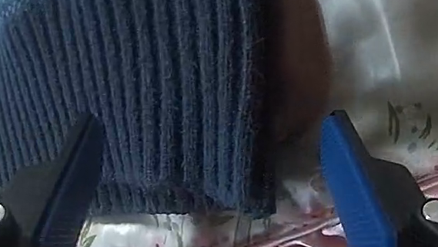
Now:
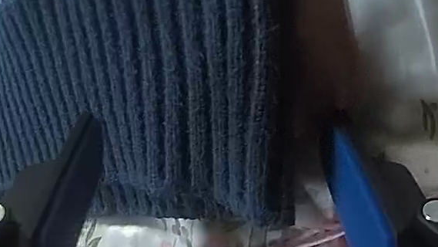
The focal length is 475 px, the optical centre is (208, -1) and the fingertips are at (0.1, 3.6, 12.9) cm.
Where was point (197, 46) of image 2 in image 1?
[191, 56]
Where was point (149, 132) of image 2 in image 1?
[146, 133]
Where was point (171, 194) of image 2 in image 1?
[164, 188]
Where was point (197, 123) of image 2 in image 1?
[190, 124]
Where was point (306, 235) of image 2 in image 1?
[286, 230]
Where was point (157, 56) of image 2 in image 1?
[155, 65]
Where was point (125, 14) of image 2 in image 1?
[127, 28]
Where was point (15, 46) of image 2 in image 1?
[20, 57]
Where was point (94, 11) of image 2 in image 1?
[97, 25]
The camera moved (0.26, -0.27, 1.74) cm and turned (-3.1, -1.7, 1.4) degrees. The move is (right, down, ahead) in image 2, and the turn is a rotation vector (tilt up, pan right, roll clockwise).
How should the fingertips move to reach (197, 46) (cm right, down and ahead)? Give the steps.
In image 1: (191, 56)
Lens distortion: small
Without the rotation = (191, 56) rotated by (3.1, 1.7, -1.4) degrees = (206, 30)
Shift in y = 30 − 46 = -16 px
Pixels from centre = 30 − (-1) = 31 px
Depth = (focal length × move down − pixels from centre × move ahead) / shift = (475 × (-0.27) − 31 × 1.74) / (-16) = (-128.25 − 53.94) / (-16) = -182.19 / (-16) = 11.4 cm
Right of the camera = (x − centre x) × depth / focal length = (197 − 208) × 11.4 / 475 = -0.3 cm
Down from the camera = (y − centre y) × depth / focal length = (46 − (-1)) × 11.4 / 475 = 1.1 cm
Offset = (right, down, depth) − fingertips = (-0.3, 1.1, 11.4) − (0.1, 3.6, 12.9) = (-0.4, -2.5, -1.5) cm
Is that point where the fingertips would close? no
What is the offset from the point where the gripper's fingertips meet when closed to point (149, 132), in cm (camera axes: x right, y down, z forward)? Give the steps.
In image 1: (146, 133)
Lens distortion: small
Without the rotation = (146, 133) rotated by (3.1, 1.7, -1.4) degrees = (164, 107)
Shift in y = 107 − 132 = -25 px
Pixels from centre = 107 − (-1) = 108 px
Depth = (focal length × move down − pixels from centre × move ahead) / shift = (475 × (-0.27) − 108 × 1.74) / (-25) = (-128.25 − 187.92) / (-25) = -316.17 / (-25) = 12.6 cm
Right of the camera = (x − centre x) × depth / focal length = (149 − 208) × 12.6 / 475 = -1.6 cm
Down from the camera = (y − centre y) × depth / focal length = (132 − (-1)) × 12.6 / 475 = 3.5 cm
Offset = (right, down, depth) − fingertips = (-1.6, 3.5, 12.6) − (0.1, 3.6, 12.9) = (-1.7, -0.1, -0.3) cm
Is that point where the fingertips would close? yes
